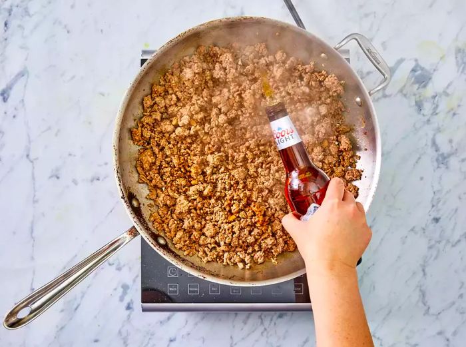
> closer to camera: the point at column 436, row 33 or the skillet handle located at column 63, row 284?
skillet handle located at column 63, row 284
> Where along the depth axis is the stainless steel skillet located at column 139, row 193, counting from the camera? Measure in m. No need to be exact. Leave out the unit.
0.91
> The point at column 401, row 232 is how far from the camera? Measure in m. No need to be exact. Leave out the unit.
0.99
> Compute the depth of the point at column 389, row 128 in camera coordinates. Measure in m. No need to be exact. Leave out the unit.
0.99
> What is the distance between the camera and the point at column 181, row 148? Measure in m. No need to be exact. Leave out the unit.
0.90
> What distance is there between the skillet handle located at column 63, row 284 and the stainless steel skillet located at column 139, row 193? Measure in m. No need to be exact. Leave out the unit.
0.17
